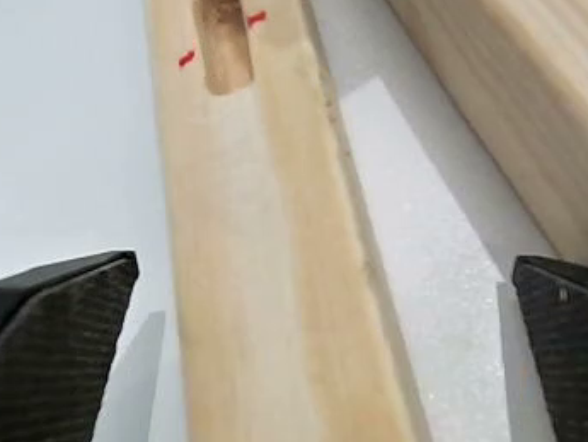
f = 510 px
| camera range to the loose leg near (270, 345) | 8 cm |
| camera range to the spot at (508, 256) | 10 cm |
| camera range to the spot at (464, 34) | 10 cm |
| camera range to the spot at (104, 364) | 9 cm |
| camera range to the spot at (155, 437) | 11 cm |
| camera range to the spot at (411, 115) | 12 cm |
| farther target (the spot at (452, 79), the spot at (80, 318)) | the spot at (452, 79) |
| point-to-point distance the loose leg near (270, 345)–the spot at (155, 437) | 4 cm |
